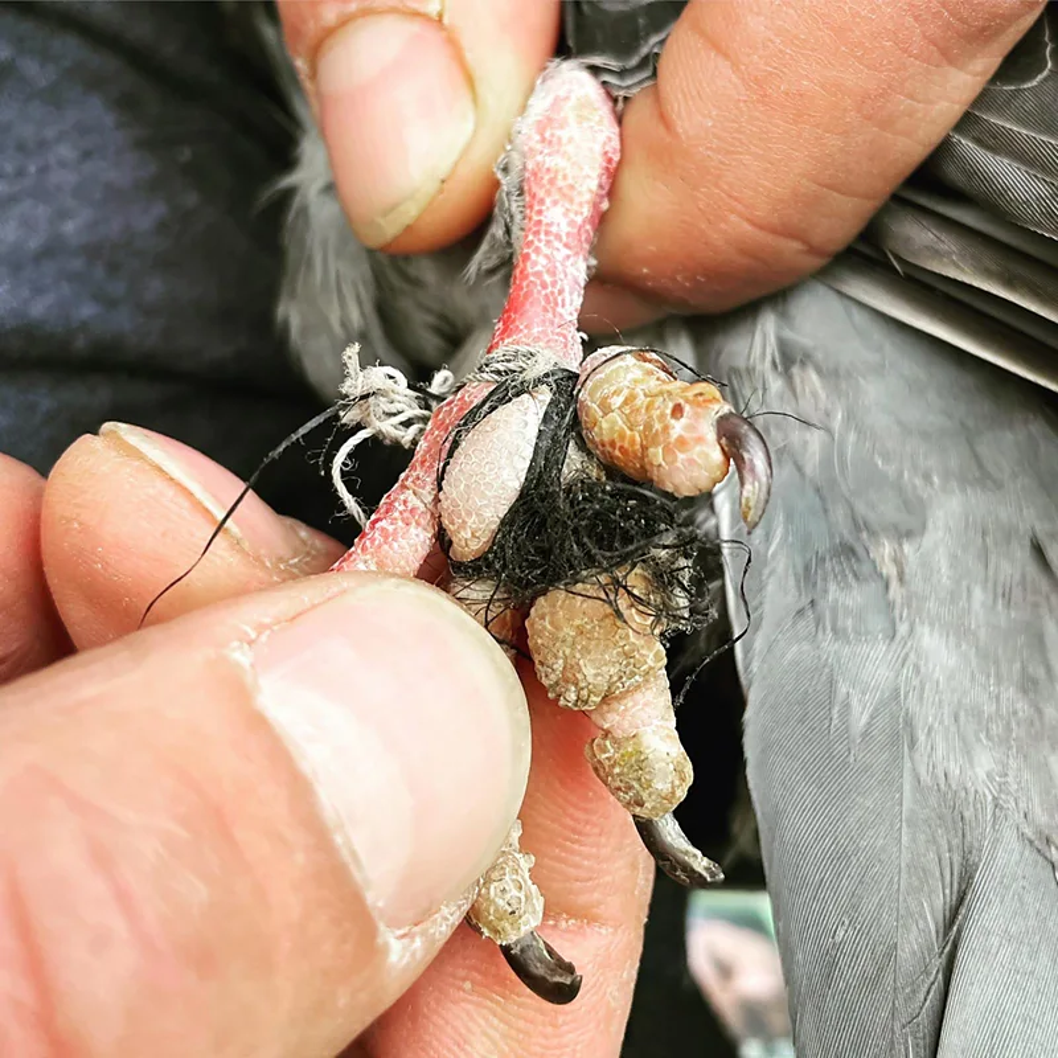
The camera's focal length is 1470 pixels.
### Looking at this photo, what's the depth of the tangled black thread? Tell me briefly.
Around 8.5 centimeters.

### What is the direct line distance between the tangled black thread at (589, 524) and the white string knot at (381, 413)? Tell me briefly.
Roughly 1.8 centimeters in a straight line.

